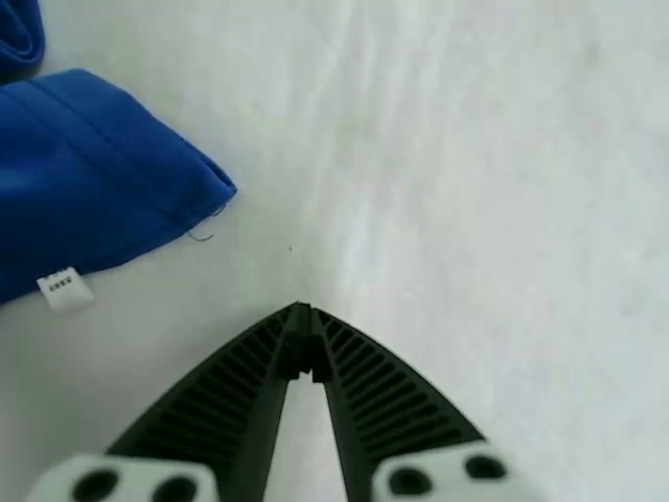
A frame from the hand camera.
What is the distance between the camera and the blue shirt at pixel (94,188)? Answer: 110 mm
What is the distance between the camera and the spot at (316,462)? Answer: 141 mm
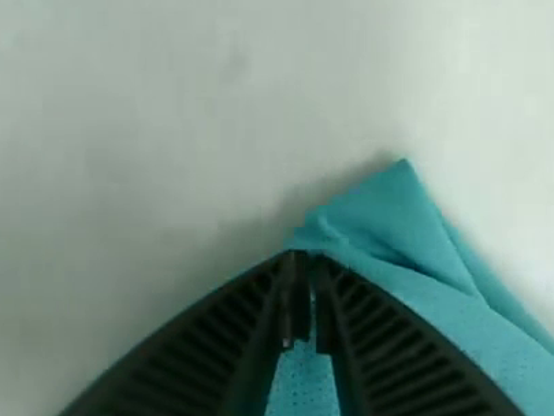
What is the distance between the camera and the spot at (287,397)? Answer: 137 mm
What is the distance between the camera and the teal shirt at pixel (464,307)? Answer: 138 mm
